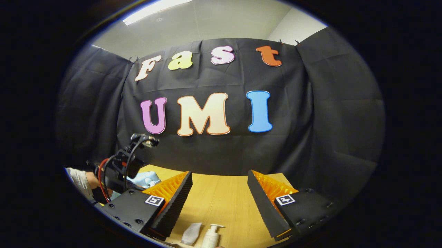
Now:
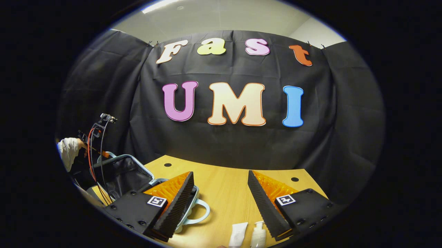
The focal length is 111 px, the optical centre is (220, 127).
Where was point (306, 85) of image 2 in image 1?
[273, 87]
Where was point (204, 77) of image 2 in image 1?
[173, 92]
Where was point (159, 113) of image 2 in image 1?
[139, 128]
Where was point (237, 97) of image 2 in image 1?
[202, 108]
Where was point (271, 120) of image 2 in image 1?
[236, 127]
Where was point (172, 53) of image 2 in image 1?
[147, 70]
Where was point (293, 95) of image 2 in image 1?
[257, 100]
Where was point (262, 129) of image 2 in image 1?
[229, 137]
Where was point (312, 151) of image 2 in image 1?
[288, 154]
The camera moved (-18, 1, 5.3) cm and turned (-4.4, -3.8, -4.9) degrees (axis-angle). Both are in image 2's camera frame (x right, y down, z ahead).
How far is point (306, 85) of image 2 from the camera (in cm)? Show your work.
Match in image 1: (273, 87)
Lens distortion: too large to triangulate
Depth by eye ≈ 59.5 cm
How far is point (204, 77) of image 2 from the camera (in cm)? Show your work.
Match in image 1: (173, 92)
Lens distortion: too large to triangulate
Depth by eye ≈ 74.3 cm
